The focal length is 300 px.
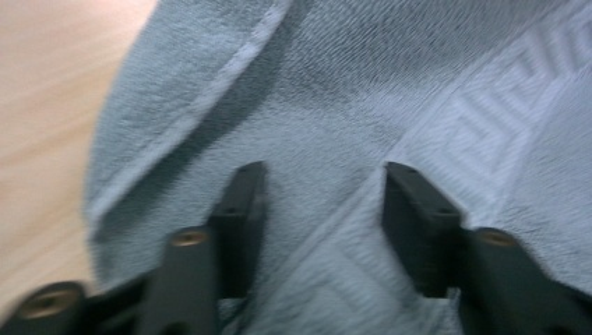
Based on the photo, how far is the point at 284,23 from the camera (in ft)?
0.351

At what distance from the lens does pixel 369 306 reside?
0.288 ft

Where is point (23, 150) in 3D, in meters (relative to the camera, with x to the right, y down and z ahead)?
(-0.116, -0.008, 0.128)

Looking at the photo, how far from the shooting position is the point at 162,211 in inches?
3.74

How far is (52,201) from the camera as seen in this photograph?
0.386ft

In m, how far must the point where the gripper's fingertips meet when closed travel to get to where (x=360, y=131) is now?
0.028

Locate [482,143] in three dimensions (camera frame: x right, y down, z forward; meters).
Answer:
(0.081, -0.011, 0.131)

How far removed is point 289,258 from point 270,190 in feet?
0.078

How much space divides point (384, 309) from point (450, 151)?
7.2cm

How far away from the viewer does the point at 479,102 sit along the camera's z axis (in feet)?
0.470

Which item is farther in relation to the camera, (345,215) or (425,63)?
(425,63)

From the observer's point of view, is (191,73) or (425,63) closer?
(191,73)

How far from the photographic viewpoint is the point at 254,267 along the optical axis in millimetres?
82

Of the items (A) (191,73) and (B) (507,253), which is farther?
(A) (191,73)

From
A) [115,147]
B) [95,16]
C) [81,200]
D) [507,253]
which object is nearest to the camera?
[507,253]

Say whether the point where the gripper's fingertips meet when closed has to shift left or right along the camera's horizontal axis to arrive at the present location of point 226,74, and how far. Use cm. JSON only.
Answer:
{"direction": "left", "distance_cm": 3.2}

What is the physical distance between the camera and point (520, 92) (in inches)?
6.03

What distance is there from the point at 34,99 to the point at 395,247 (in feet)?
0.561

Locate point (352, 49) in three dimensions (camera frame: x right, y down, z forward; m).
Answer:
(0.022, -0.047, 0.120)

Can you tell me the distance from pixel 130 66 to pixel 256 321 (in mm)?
87

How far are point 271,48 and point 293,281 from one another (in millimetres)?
78

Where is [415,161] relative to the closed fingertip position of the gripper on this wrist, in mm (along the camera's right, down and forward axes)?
(38, -10, 6)

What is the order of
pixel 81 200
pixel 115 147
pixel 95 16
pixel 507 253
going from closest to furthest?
pixel 507 253
pixel 115 147
pixel 81 200
pixel 95 16

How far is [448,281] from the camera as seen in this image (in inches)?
2.92

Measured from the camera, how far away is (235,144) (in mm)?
110

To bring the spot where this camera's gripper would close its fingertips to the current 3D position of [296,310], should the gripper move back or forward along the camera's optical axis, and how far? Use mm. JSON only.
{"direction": "back", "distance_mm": 27}

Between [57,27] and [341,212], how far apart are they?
18.7 cm
